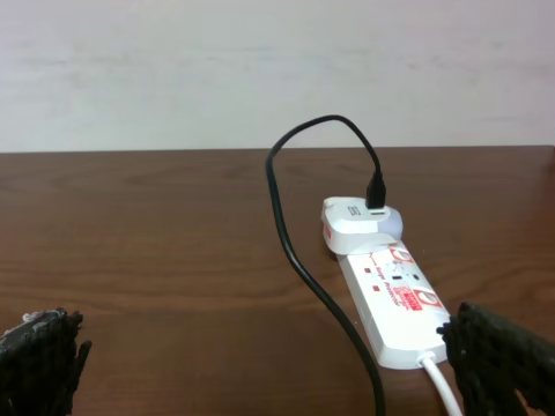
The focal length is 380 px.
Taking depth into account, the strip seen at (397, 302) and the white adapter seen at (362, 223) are eight centimetres apart.
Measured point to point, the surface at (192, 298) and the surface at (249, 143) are thirty-five centimetres apart.
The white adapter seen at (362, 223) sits thirty-four centimetres from the camera.
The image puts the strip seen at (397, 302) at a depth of thirty centimetres.
